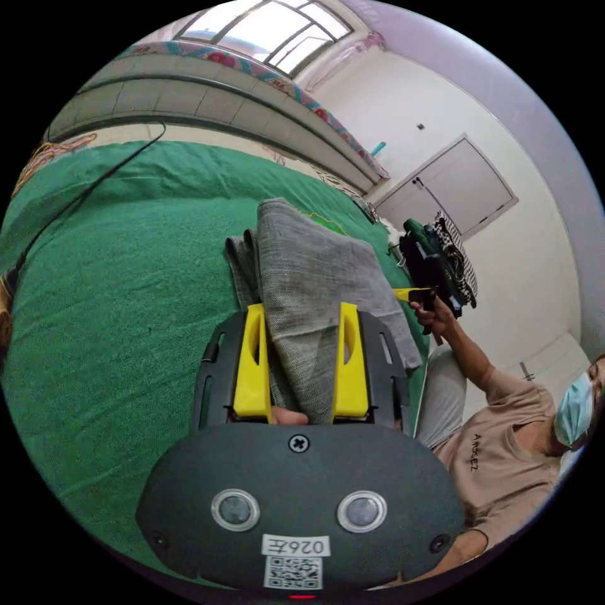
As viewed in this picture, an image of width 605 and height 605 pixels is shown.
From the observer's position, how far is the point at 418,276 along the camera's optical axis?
2.488 ft

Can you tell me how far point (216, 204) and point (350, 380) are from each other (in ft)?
0.96

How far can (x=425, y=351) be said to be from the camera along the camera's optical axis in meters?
0.48

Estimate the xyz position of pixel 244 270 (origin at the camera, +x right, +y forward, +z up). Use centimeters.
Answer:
(-6.4, 18.1, 4.1)

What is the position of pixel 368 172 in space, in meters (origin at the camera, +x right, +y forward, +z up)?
(0.813, 1.783, 1.737)

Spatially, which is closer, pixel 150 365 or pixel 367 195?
pixel 150 365

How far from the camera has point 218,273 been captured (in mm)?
176

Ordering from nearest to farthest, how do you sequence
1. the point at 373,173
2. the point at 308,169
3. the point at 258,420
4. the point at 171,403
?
1. the point at 258,420
2. the point at 171,403
3. the point at 308,169
4. the point at 373,173

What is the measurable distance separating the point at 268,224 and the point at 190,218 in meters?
0.13

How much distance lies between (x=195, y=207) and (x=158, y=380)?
0.22 meters

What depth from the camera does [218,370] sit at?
0.244 feet

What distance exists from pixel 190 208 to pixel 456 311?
0.98 m

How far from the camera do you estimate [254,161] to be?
0.34m

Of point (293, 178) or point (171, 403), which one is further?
point (293, 178)

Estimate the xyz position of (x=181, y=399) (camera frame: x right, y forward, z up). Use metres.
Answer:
(-0.095, 0.108, -0.070)

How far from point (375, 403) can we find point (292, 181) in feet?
1.69

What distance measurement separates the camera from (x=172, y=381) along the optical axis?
0.357 feet

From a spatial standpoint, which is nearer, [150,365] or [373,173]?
[150,365]

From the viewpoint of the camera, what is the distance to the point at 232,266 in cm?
18.3

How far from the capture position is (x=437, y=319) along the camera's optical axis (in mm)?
374

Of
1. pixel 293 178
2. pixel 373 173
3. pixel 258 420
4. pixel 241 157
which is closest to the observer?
pixel 258 420

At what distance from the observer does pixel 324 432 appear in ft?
0.16

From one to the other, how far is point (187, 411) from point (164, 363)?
4.1 centimetres
